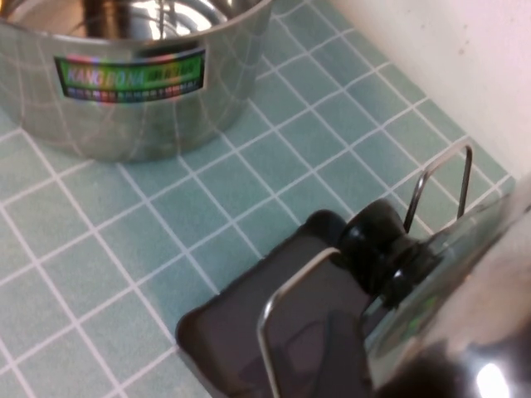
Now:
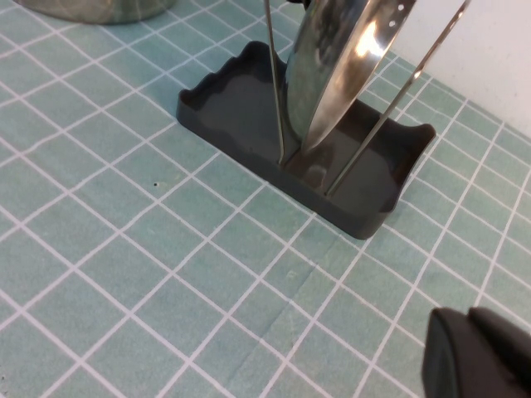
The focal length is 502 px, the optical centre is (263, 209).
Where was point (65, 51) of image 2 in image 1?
[59, 212]
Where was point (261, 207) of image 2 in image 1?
out of view
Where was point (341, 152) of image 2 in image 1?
out of view
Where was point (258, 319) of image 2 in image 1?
out of view
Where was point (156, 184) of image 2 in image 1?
out of view
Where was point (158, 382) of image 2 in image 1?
out of view
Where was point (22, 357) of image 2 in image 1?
out of view
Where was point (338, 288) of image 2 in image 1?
out of view
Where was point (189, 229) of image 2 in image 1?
out of view
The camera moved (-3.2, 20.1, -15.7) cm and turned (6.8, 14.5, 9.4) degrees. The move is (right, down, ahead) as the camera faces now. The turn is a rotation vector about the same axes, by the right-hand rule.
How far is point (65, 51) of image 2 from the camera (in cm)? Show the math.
In image 1: (59, 212)
Lens distortion: small
Without the rotation = (59, 212) rotated by (-6.8, -14.5, -9.4) degrees = (-104, 328)
Disparity in y = 328 − 51 = 277 px
Pixels from centre = 328 − 209 = 119 px
Depth = (focal length × move down − pixels from centre × move ahead) / disparity = (502 × 20.1 − 119 × (-15.7)) / 277 = (10090.2 − (-1868.3)) / 277 = 11958.5 / 277 = 43.2 cm
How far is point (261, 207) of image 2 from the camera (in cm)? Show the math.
In image 1: out of view, so can't triangulate
Depth ≈ 38.4 cm
